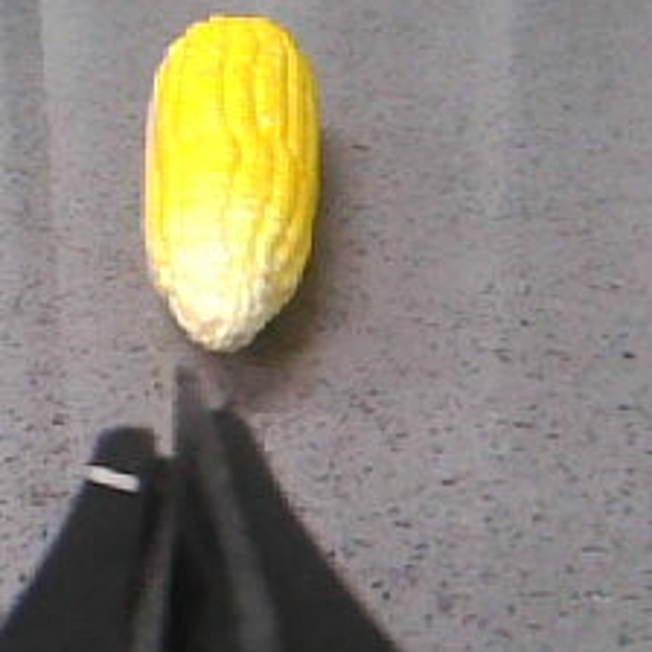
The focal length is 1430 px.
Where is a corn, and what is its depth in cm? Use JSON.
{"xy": [231, 141], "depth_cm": 37.1}
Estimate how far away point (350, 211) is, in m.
0.432
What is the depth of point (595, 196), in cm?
43.5
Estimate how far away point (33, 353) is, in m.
0.357
